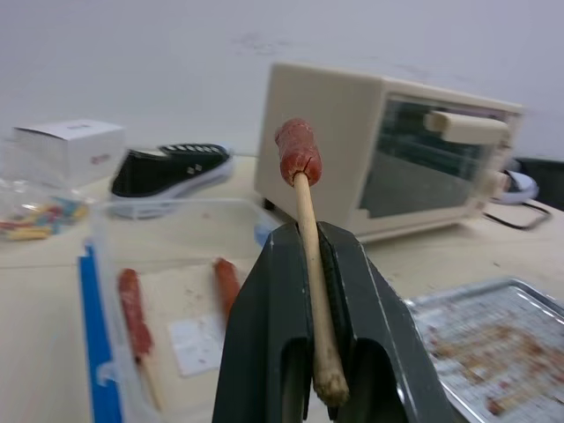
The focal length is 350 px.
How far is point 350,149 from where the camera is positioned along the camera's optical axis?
1.169ft

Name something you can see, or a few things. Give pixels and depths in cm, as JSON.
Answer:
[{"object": "glossy red sausage", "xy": [298, 149], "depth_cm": 12.6}, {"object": "pale matt wooden skewer", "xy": [311, 256], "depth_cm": 7.9}]

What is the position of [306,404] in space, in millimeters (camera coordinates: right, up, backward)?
(5, -34, -62)

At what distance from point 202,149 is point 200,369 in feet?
1.22

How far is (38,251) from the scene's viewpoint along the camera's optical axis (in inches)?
12.34

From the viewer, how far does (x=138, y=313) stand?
0.24 meters

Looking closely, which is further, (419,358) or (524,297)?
(524,297)

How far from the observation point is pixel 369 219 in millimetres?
389

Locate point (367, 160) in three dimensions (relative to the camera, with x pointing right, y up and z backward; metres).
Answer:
(0.088, 0.054, -0.347)

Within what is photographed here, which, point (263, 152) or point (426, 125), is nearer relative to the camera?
point (426, 125)

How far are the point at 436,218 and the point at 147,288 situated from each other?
0.38 m

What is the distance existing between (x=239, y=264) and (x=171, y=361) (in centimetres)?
13.4

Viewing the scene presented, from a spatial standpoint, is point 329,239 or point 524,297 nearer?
point 329,239

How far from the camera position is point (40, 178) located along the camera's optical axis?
41.9 centimetres

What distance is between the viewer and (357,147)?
0.35m

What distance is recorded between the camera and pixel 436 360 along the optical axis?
25.5cm

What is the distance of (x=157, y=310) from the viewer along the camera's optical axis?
0.26 meters

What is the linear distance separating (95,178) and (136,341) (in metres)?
0.35
